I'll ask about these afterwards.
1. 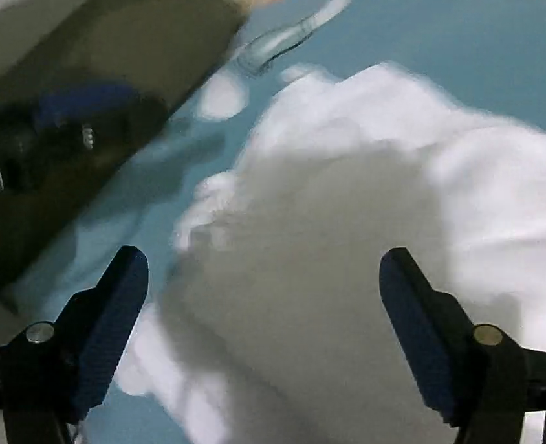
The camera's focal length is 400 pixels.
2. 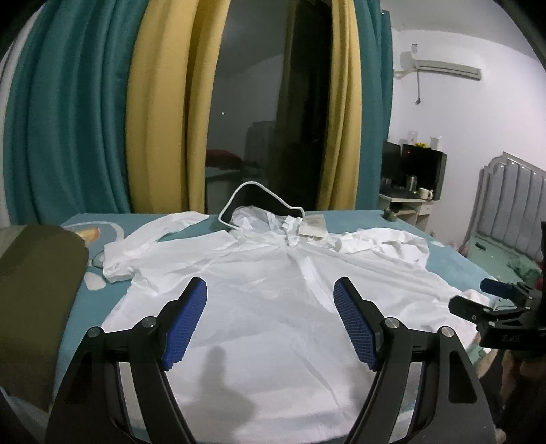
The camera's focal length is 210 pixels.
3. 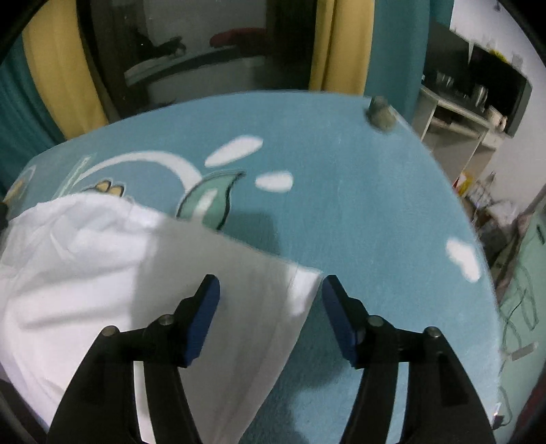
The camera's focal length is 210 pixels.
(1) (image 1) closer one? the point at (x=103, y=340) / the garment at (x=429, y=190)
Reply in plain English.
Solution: Pretty sure it's the point at (x=103, y=340).
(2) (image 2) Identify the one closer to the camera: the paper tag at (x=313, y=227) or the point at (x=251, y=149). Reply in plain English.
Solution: The paper tag at (x=313, y=227), I think.
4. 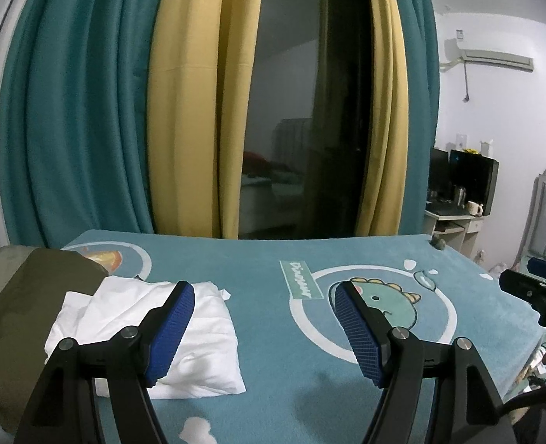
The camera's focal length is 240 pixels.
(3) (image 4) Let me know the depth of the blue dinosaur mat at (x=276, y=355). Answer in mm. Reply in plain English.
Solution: Somewhere near 295 mm.
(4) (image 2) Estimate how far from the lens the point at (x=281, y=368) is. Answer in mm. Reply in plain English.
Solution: The depth is 179 mm.
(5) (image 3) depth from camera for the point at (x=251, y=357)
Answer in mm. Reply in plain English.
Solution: The camera is 102 mm from the point at (x=251, y=357).
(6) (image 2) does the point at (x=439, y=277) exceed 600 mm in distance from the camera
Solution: No
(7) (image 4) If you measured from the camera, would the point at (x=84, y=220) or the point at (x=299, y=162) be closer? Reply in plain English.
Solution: I'd say the point at (x=84, y=220).
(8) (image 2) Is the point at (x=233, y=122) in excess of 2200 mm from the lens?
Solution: No
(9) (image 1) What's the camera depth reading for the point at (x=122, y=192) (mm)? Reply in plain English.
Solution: It's 280 mm away.
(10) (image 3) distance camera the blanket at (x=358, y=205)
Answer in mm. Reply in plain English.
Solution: It's 158 mm away.
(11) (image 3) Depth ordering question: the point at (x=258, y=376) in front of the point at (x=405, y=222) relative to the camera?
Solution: Yes
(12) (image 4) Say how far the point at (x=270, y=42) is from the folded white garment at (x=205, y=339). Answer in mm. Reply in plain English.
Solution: Approximately 1286 mm.
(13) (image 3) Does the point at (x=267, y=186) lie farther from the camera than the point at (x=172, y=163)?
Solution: No
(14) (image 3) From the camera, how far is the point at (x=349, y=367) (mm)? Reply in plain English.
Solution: It's roughly 95 mm from the lens.
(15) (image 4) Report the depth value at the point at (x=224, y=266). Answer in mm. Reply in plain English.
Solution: The depth is 511 mm.
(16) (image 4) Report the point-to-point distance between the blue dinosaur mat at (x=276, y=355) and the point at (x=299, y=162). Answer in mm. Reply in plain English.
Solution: approx 1086 mm
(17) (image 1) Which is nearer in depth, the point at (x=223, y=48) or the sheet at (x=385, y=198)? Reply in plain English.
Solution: Should be the sheet at (x=385, y=198).
